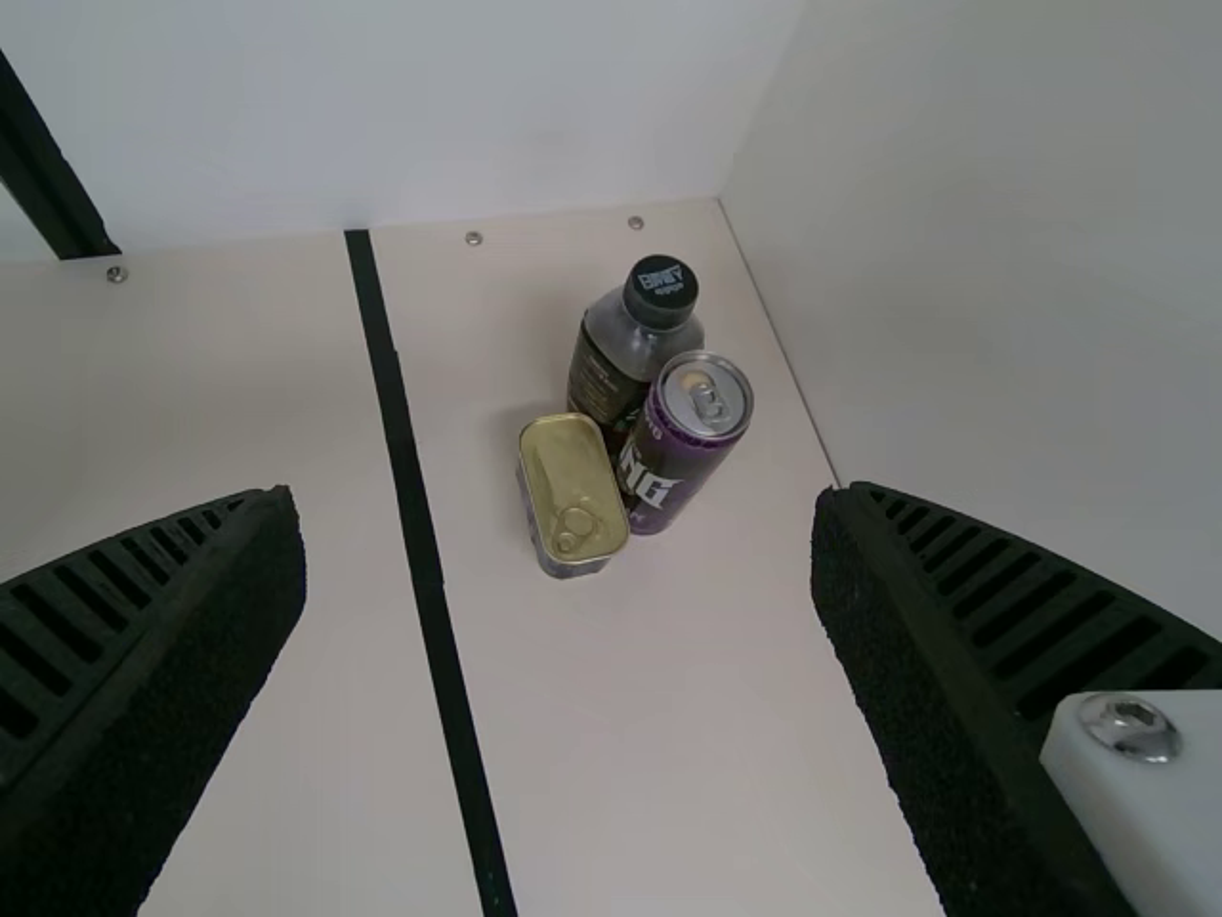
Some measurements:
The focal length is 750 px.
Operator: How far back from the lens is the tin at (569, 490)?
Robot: approximately 47.8 cm
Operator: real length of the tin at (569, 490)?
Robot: approximately 10.1 cm
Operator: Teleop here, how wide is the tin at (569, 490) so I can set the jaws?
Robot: approximately 5.6 cm
